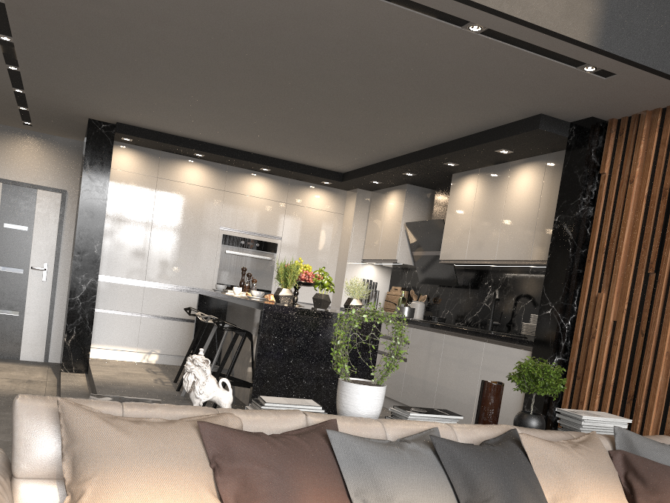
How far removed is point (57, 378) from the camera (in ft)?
22.0

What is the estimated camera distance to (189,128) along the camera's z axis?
21.0 ft

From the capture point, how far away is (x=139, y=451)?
182 centimetres

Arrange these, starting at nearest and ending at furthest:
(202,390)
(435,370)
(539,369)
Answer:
(202,390)
(539,369)
(435,370)

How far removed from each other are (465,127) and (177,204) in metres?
3.51

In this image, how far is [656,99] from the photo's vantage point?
393 centimetres

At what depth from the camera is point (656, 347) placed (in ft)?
12.2

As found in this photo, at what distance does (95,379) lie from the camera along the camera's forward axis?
18.4ft

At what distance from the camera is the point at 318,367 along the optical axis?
4.48 metres

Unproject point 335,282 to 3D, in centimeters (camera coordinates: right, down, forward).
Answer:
(1, 38, 790)

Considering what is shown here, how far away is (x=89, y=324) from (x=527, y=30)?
16.5ft

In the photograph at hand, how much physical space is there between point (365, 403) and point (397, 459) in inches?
23.2

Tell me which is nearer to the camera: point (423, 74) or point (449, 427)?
point (449, 427)

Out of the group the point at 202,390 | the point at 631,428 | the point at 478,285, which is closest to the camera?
the point at 202,390

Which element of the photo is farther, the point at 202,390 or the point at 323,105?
the point at 323,105

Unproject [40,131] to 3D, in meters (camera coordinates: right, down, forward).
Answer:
(-3.36, -1.34, 7.65)

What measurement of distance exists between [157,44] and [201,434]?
118 inches

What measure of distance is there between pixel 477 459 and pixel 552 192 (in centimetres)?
309

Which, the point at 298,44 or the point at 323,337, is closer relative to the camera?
the point at 298,44

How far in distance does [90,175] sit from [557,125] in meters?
4.42

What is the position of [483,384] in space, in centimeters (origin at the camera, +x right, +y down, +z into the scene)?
(72, 64, 306)

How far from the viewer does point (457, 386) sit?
206 inches

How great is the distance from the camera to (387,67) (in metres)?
4.04
